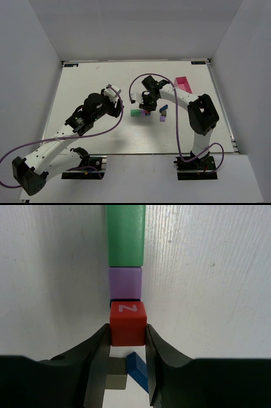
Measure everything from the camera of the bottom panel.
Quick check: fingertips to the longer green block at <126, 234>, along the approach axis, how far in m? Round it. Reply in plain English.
0.04 meters from the fingertips.
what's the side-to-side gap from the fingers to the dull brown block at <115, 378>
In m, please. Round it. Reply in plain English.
0.02 meters to the left, approximately.
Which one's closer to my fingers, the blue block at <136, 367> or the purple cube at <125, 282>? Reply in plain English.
Closest is the purple cube.
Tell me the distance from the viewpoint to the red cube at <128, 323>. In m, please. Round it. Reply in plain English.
Somewhere near 0.13 meters.
